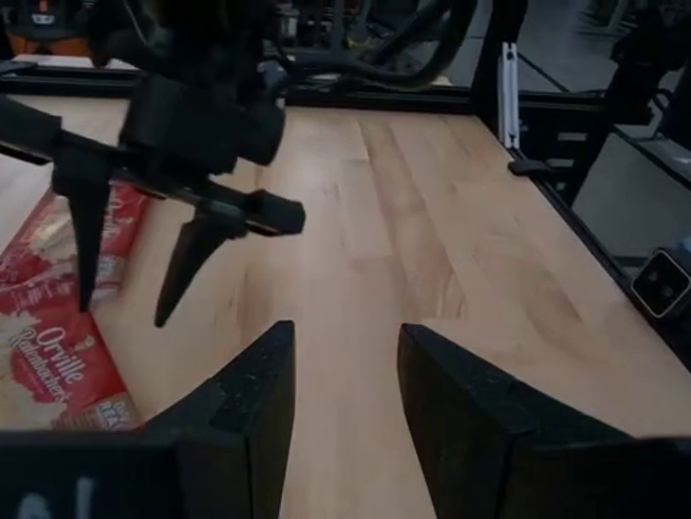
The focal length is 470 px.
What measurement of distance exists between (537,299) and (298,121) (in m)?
0.395

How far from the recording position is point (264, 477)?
68 mm

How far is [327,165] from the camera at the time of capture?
1.805 ft

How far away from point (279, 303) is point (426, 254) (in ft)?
0.492

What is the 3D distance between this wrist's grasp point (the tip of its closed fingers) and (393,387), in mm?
217

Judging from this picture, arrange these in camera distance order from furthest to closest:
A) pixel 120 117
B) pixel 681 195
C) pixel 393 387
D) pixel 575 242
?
pixel 681 195 > pixel 120 117 > pixel 575 242 > pixel 393 387

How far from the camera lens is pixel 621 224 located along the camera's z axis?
7.018 ft

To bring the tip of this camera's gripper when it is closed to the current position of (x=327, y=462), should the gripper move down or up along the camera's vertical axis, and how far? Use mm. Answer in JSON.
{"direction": "down", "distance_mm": 96}

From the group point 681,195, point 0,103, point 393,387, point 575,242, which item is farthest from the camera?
point 681,195

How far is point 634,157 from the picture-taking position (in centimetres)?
273.1

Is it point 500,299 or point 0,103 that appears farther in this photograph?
point 500,299

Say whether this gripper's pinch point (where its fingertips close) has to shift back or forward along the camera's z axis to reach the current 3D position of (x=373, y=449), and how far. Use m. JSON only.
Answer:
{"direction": "forward", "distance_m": 0.168}

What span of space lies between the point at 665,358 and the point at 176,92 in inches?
15.27

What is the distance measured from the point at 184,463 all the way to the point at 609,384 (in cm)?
37.1

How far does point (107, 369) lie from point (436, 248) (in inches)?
11.68

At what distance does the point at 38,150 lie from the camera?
225mm

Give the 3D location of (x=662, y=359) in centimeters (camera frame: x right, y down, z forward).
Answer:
(23.8, 7.5, 36.7)

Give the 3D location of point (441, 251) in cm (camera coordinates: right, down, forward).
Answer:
(8.8, -0.7, 44.2)

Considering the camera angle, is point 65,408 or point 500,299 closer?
point 65,408

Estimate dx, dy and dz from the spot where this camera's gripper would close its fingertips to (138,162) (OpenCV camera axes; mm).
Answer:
(-109, -71, 124)

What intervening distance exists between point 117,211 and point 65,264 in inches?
2.74

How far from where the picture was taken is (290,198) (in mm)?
486

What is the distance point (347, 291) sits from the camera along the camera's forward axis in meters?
0.383

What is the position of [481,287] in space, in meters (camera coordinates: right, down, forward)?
(0.115, 0.024, 0.407)

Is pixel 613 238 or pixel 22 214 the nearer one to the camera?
pixel 22 214

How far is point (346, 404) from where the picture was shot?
0.981ft

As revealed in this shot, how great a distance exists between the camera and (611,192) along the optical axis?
2367 mm
